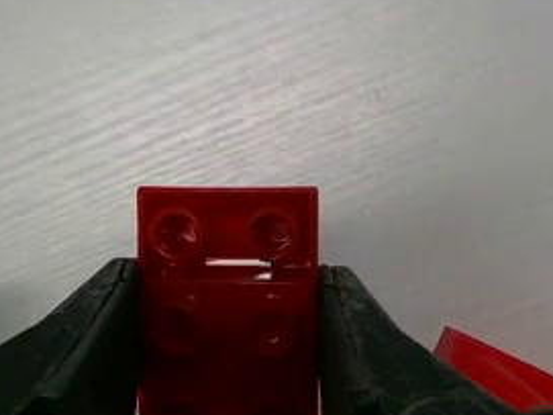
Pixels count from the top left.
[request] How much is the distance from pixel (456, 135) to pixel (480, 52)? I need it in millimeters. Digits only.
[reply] 24
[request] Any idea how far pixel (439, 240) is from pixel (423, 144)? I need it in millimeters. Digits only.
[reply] 27
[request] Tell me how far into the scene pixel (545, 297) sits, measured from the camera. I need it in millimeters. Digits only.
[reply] 223
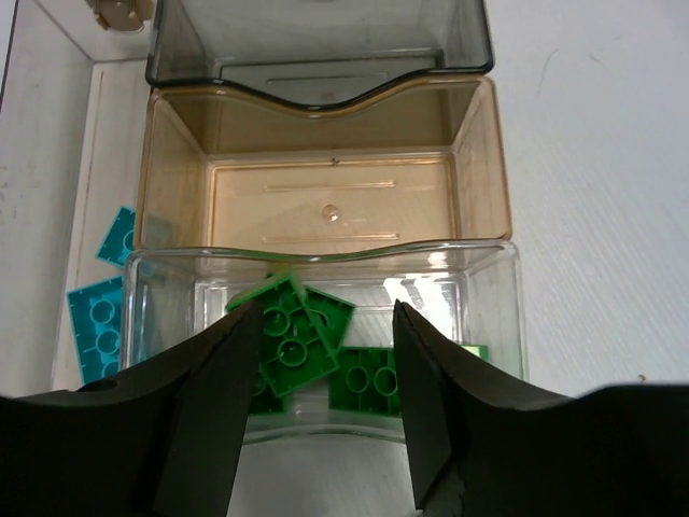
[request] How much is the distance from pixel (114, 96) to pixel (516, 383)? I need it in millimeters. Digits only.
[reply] 296
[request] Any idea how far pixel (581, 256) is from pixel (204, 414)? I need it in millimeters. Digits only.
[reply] 223
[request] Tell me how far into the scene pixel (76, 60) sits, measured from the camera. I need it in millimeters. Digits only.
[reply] 263
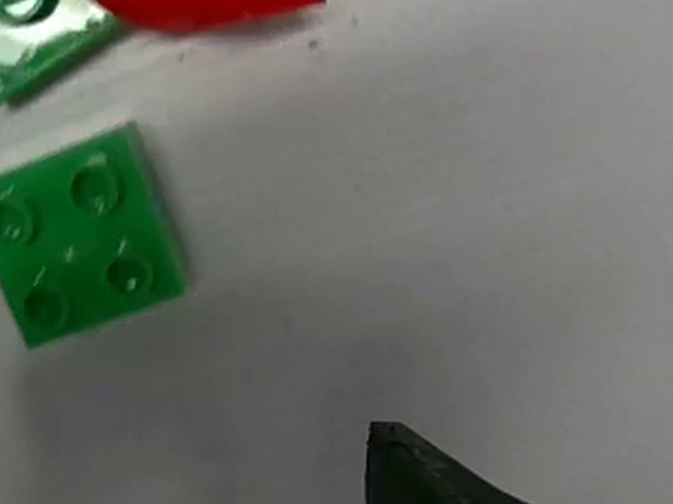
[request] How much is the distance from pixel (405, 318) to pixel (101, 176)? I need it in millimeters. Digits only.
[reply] 68
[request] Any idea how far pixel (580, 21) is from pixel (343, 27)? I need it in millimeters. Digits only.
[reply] 43
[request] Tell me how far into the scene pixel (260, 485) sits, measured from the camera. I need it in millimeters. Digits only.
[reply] 185
